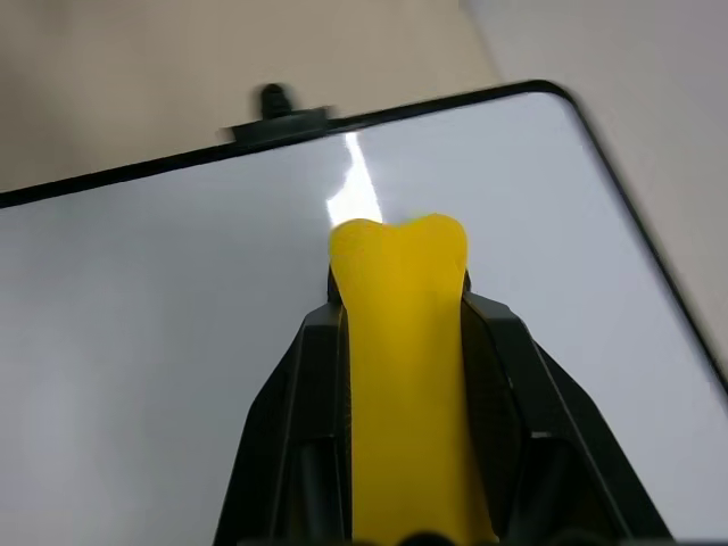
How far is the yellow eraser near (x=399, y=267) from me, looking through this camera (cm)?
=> That's 9.8 centimeters.
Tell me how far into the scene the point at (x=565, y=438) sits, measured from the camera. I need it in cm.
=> The depth is 6.1 centimeters.
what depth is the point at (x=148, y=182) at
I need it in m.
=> Somewhere near 0.125 meters.
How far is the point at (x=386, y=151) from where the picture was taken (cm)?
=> Roughly 13.4 centimeters.
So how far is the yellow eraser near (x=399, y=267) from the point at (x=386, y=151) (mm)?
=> My estimate is 50 millimeters.
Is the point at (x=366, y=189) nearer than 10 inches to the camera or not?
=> Yes.
